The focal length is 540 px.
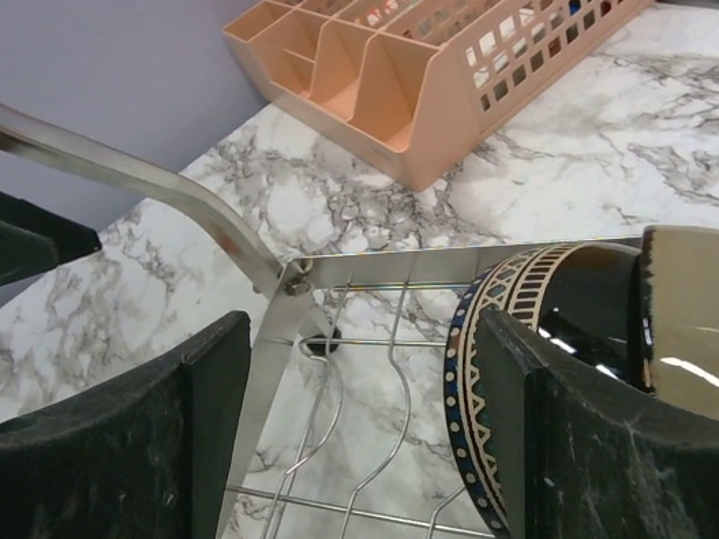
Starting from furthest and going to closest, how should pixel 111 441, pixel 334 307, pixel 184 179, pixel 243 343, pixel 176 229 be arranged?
pixel 176 229 → pixel 334 307 → pixel 184 179 → pixel 243 343 → pixel 111 441

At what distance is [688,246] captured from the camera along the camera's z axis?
0.457ft

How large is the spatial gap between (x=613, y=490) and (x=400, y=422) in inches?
9.64

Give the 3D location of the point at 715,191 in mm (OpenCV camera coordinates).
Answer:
(212, -46, 305)

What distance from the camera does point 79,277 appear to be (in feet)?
1.81

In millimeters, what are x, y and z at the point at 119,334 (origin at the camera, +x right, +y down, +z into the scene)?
(-202, 55, 463)

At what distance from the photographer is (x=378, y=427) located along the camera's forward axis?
0.30 m

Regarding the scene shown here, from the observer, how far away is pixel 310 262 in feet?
1.01

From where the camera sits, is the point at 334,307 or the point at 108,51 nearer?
the point at 334,307

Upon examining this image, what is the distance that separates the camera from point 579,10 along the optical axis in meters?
0.41

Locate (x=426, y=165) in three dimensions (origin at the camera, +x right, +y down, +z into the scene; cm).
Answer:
(5.1, -7.9, 40.4)

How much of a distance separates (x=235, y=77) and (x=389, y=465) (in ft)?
1.65

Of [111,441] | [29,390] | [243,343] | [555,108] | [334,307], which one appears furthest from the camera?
[29,390]

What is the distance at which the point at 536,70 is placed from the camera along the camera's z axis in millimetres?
420

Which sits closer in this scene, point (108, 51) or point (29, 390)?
point (29, 390)

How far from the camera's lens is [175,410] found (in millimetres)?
95

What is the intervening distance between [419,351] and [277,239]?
18.2cm

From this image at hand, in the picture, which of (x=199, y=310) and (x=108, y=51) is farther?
(x=108, y=51)

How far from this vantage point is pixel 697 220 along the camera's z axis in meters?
0.30

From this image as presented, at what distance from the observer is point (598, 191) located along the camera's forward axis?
34.3cm

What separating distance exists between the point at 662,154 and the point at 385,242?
0.648 ft

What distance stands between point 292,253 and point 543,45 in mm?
259

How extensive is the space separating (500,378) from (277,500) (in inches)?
8.68
